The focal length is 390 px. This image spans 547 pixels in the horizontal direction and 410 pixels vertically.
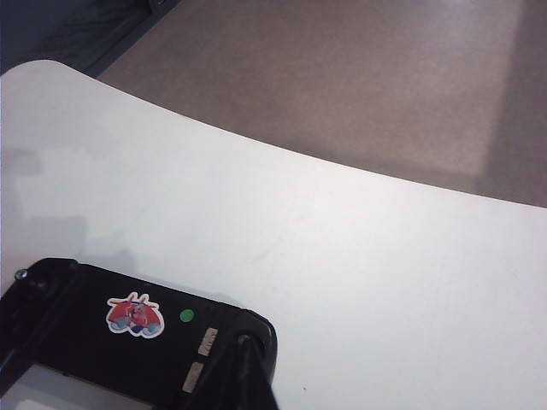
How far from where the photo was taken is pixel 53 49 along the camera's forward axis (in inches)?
59.89

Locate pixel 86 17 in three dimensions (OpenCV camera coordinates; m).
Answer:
(-0.789, -0.767, 1.606)

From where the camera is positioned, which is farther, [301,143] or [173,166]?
[301,143]

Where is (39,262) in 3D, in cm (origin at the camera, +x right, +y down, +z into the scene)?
(-19.1, 4.7, 31.3)

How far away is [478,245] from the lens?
0.34m

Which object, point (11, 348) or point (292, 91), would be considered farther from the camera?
point (292, 91)

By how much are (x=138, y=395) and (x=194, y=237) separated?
0.462 ft

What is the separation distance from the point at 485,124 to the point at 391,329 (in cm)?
125.3

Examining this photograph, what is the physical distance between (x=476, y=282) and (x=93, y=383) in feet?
0.99

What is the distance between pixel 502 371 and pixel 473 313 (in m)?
0.04

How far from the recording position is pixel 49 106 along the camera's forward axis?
18.32 inches

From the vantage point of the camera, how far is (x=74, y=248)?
1.190 feet

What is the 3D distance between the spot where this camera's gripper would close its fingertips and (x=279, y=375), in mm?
220

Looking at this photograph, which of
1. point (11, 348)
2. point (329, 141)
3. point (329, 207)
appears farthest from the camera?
point (329, 141)

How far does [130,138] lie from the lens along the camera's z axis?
0.43 meters

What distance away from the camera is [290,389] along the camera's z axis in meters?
0.29

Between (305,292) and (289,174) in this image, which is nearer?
(305,292)

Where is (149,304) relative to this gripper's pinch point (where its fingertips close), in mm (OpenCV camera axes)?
(-91, 40, 204)

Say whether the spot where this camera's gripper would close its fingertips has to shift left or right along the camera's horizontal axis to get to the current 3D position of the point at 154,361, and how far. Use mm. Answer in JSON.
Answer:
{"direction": "left", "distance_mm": 79}

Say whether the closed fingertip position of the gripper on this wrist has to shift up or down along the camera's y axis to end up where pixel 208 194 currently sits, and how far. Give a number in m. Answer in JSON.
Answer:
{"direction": "up", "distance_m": 0.047}

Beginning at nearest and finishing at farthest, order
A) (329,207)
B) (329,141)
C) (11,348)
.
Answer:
(11,348)
(329,207)
(329,141)

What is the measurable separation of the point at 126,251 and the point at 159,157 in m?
0.11

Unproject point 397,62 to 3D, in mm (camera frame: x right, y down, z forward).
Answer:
(459, -543, 1502)

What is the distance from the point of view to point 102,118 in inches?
17.73

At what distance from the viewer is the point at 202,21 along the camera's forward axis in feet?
5.58

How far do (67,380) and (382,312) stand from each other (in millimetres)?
250

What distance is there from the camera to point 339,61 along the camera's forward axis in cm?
152.3
